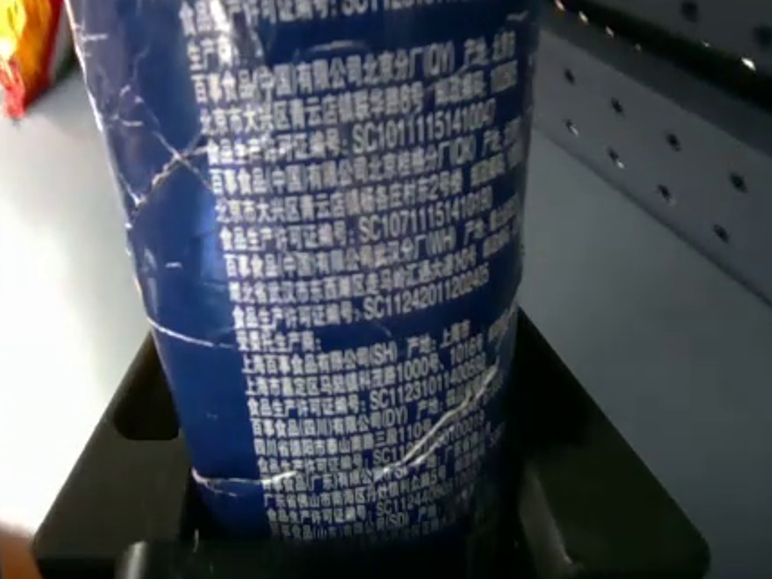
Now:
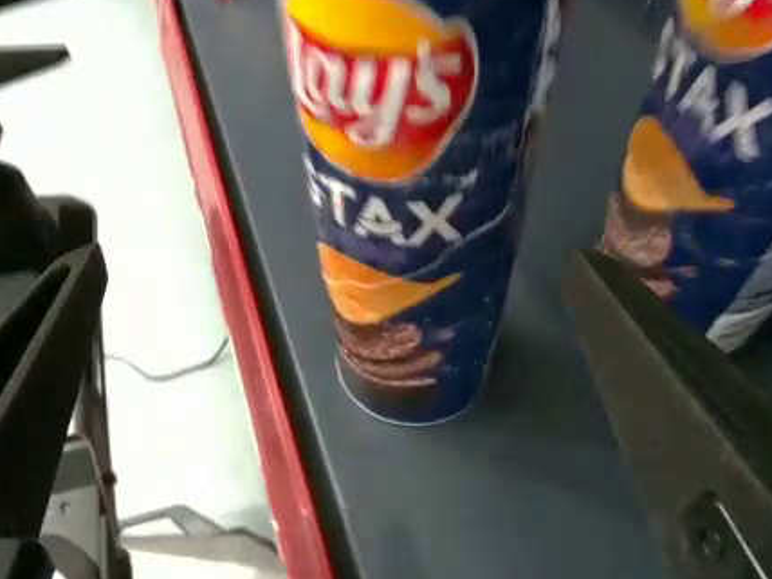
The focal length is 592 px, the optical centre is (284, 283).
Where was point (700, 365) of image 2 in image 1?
on the gripper
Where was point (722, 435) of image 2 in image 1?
on the gripper
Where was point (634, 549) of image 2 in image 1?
out of view
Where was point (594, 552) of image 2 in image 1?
out of view
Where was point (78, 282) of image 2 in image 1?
on the gripper
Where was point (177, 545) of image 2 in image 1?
out of view
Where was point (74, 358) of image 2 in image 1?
on the gripper
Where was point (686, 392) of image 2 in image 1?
on the gripper
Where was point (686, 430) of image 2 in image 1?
on the gripper
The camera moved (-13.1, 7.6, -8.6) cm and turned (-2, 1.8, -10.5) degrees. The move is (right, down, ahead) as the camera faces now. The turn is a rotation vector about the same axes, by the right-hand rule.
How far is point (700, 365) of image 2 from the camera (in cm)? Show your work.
In image 1: it moves with the camera, so can't triangulate
Depth ~ 8.8 cm
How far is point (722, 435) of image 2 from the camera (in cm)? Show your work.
In image 1: it moves with the camera, so can't triangulate
Depth ~ 7.7 cm
